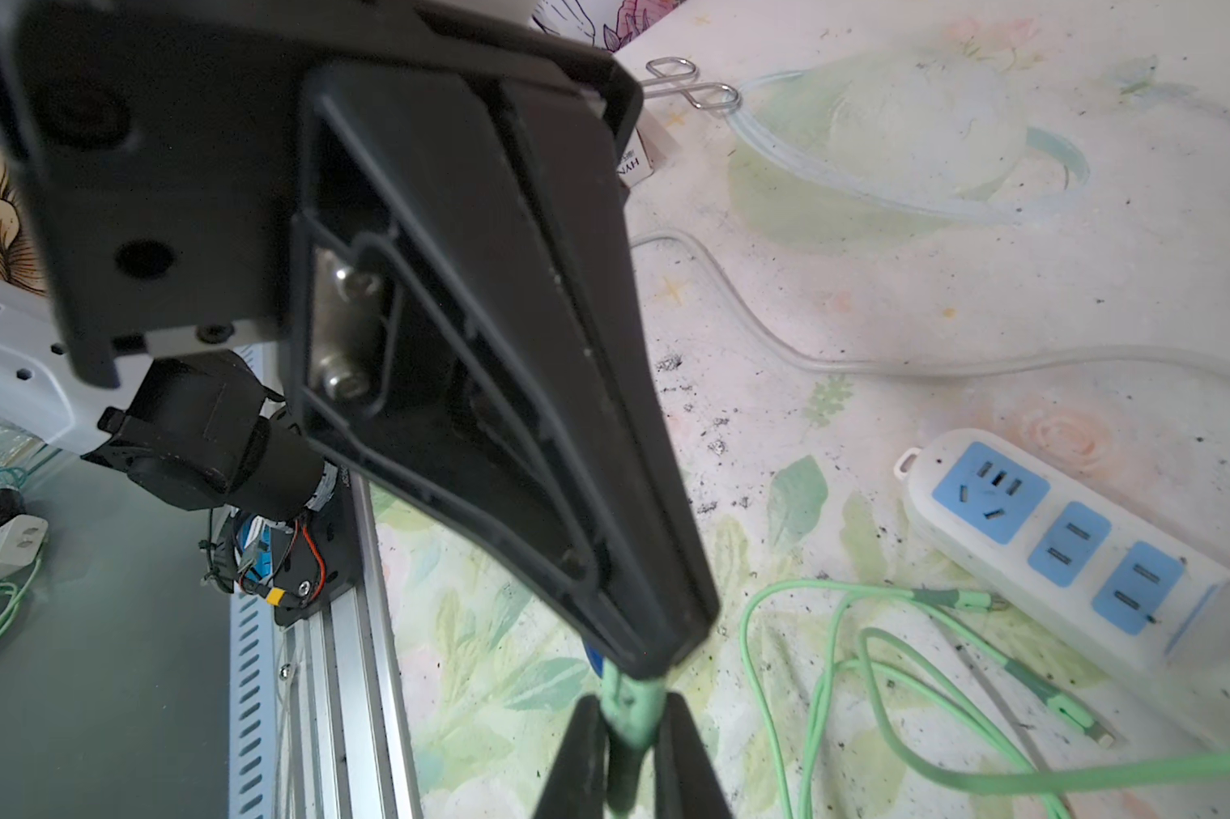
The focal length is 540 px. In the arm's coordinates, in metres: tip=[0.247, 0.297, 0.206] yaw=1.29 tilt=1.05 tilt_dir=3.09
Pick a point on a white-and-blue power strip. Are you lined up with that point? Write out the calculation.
White-and-blue power strip: pixel (1045, 536)
Spot straight below the gripper: (785, 743)
Gap right in the picture ~ 0.119 m
Gap up in the picture ~ 0.070 m
Picture right, in the arm's axes = (cos(yaw), sin(yaw)) = (cos(1.29), sin(1.29)) = (0.277, 0.961)
Picture up, in the arm's axes = (-sin(yaw), cos(yaw)) = (-0.961, 0.277)
Move = gap right * picture right + gap up * picture up = 0.119 * (0.277, 0.961) + 0.070 * (-0.961, 0.277) = (-0.034, 0.134) m
Goal = tip + move = (0.247, 0.297) + (-0.034, 0.134) = (0.213, 0.431) m
Distance to move = sqrt((-0.034)**2 + 0.134**2) = 0.138 m
Lined up (within 0.02 m)? 0.138 >= 0.02, so no
